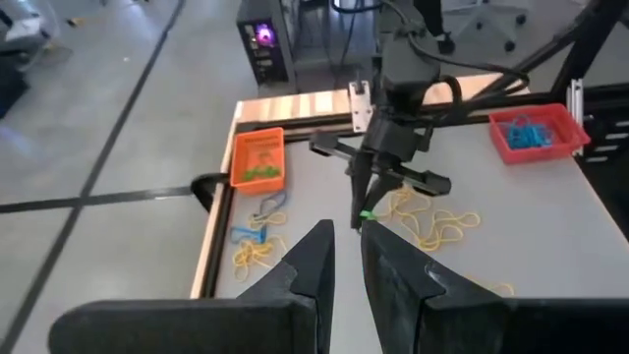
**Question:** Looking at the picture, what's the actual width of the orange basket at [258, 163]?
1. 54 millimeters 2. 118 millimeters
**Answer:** 2. 118 millimeters

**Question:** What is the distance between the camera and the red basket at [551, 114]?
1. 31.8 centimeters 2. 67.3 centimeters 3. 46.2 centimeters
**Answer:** 2. 67.3 centimeters

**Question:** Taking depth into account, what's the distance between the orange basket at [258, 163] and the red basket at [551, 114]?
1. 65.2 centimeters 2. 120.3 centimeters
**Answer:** 1. 65.2 centimeters

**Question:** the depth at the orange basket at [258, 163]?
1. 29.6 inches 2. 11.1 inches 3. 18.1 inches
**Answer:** 1. 29.6 inches

